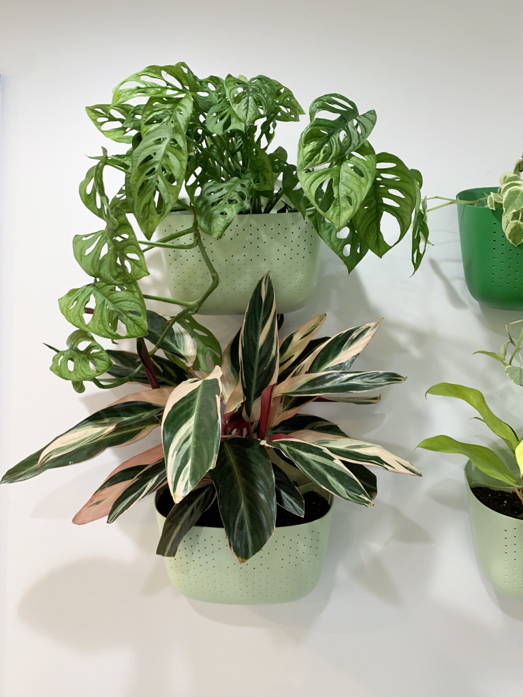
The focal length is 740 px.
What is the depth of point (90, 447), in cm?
96.8
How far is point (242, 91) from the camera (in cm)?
86.1
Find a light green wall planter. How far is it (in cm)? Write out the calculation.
Pixel: (254, 574)
Endpoints: (167, 573), (323, 557)
Apparent size = √((323 - 167)² + (573 - 557)²) = 157 px
Real size ≈ 21.5 cm
Depth = focal length · real size / apparent size = 740 · 21.5 / 157 = 101.3 cm
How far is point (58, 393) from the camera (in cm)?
119.5
